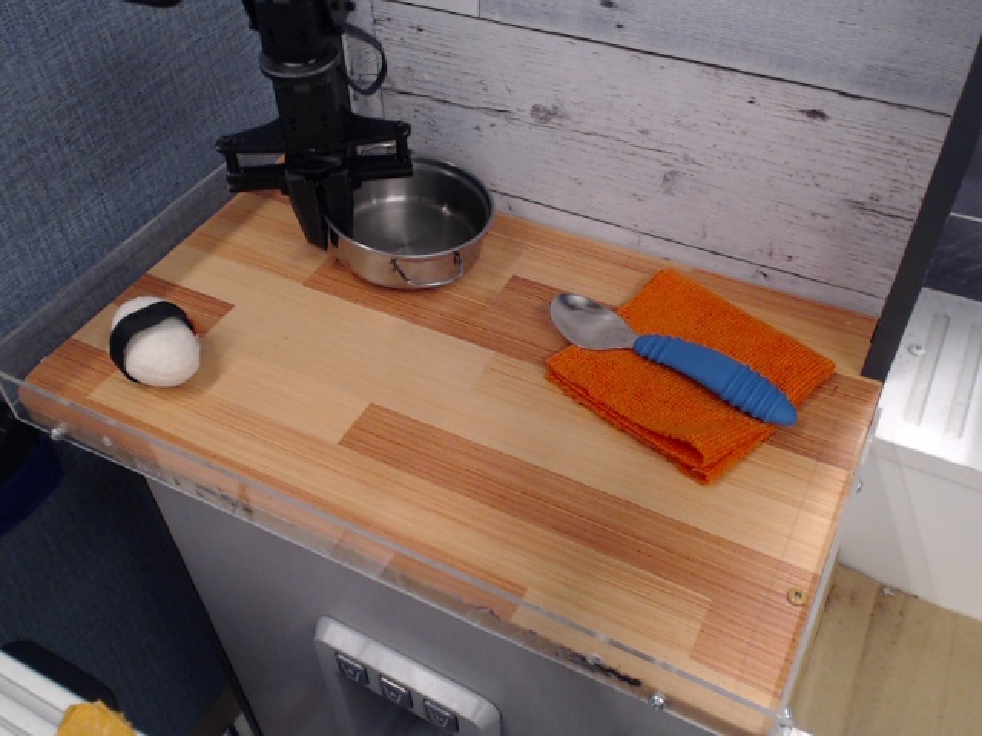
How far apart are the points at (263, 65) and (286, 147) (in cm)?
4.5
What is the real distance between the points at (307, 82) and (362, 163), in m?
0.065
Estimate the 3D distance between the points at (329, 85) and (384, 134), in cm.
4.2
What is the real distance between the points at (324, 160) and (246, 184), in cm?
4.5
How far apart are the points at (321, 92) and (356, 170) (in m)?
0.053
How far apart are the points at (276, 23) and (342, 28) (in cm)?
3.4
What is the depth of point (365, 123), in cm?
50.6
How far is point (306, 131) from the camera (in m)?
0.484
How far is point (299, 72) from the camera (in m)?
0.454
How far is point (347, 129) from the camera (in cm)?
50.2
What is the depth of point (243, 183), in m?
0.509
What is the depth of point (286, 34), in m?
0.446
